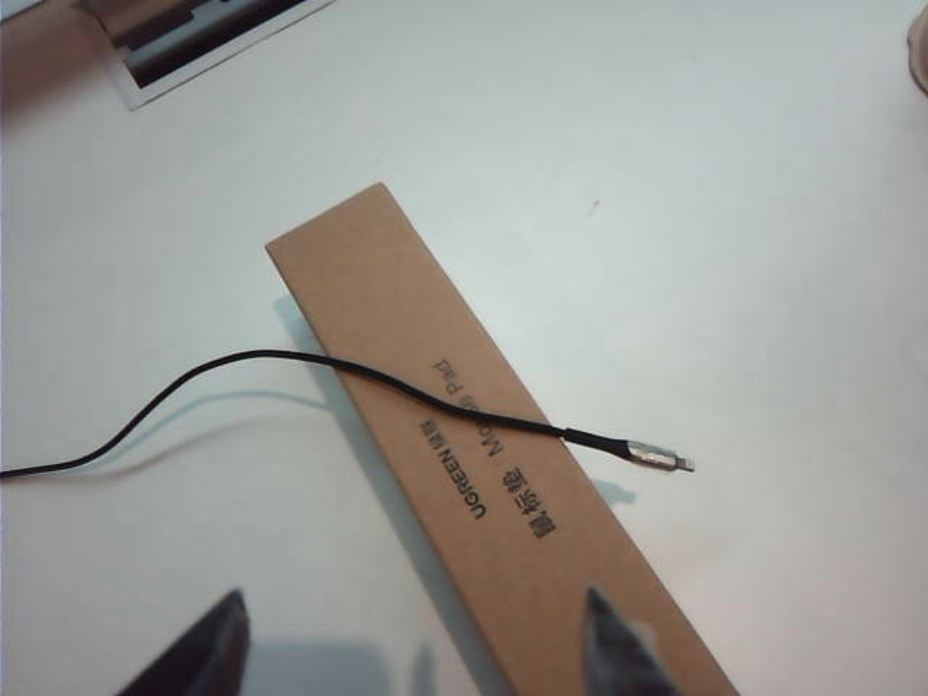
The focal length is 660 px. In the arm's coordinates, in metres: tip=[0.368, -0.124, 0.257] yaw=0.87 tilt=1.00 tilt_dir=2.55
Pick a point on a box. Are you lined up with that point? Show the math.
Box: pixel (477, 463)
Spot straight below the gripper: (516, 668)
Offset right in the image: about -0.014 m
Offset up in the image: about 0.073 m
Image right, in the arm's axes = (cos(yaw), sin(yaw)) = (cos(0.87), sin(0.87)) = (0.645, 0.764)
Image up, in the arm's axes = (-sin(yaw), cos(yaw)) = (-0.764, 0.645)
Move = offset right * image right + offset up * image up = -0.014 * (0.645, 0.764) + 0.073 * (-0.764, 0.645) = (-0.065, 0.036) m
Goal = tip + move = (0.368, -0.124) + (-0.065, 0.036) = (0.303, -0.088) m
Distance to move = sqrt((-0.065)^2 + 0.036^2) = 0.074 m
Lined up (within 0.02 m)? 0.074 >= 0.02, so no
